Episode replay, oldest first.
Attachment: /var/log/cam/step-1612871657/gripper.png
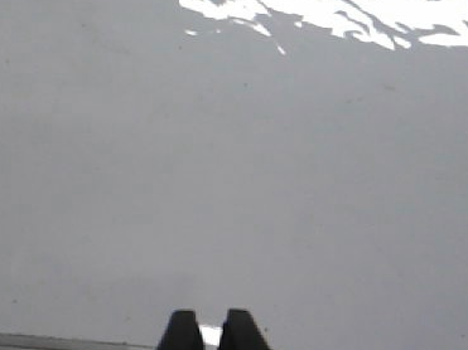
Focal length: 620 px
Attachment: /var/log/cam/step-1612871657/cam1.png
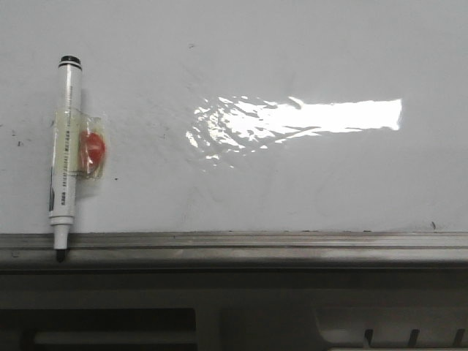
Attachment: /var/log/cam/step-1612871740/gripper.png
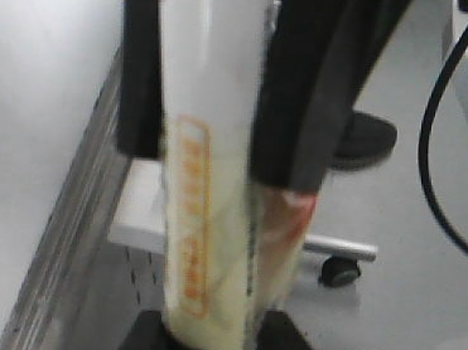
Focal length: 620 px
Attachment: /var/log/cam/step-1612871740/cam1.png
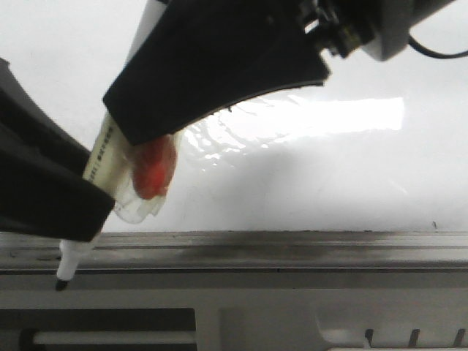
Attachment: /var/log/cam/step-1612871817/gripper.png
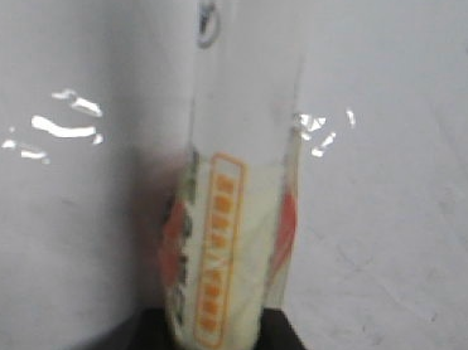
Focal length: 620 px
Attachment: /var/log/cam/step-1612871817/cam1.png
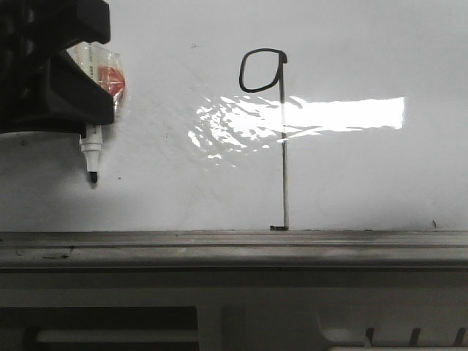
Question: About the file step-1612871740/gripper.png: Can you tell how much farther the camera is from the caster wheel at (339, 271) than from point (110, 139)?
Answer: 94.7 cm.

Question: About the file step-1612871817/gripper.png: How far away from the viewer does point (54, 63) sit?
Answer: 9.5 cm.

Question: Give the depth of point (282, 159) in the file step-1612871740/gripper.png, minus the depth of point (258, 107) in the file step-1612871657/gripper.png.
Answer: -7.9 cm.

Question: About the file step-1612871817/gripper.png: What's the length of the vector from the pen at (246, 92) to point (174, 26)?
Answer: 3.2 cm.

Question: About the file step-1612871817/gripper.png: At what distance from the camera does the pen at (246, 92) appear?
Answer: 7.6 cm.

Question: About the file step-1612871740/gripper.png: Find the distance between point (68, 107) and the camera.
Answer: 22.3 cm.

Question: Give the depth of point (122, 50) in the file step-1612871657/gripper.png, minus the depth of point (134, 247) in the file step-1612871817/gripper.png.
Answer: 6.0 cm.

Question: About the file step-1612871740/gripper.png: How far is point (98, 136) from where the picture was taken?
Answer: 22.7 cm.

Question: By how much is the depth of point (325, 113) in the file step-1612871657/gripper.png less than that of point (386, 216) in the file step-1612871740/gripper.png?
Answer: 110.9 cm.

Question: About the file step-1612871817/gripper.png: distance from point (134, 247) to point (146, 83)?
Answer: 2.9 cm.

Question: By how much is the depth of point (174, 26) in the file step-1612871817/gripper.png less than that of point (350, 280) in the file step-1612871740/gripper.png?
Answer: 108.3 cm.

